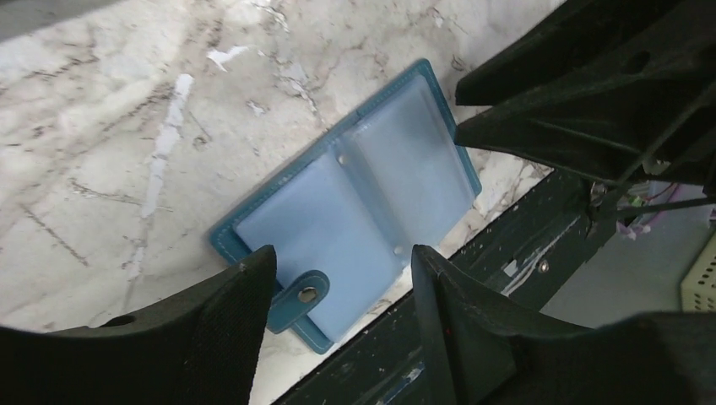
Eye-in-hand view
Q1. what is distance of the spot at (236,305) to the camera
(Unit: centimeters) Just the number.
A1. 10.2

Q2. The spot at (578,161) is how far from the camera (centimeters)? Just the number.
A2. 17.8

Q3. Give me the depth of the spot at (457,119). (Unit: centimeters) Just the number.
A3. 24.4

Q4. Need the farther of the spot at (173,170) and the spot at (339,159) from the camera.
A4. spot at (339,159)

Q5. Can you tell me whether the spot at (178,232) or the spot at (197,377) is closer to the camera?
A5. spot at (197,377)

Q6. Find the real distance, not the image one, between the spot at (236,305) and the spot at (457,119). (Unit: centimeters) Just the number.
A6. 19.4

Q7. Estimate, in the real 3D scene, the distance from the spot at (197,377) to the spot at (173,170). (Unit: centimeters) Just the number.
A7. 10.7

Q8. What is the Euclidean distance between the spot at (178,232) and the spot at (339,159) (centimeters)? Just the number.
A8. 8.5

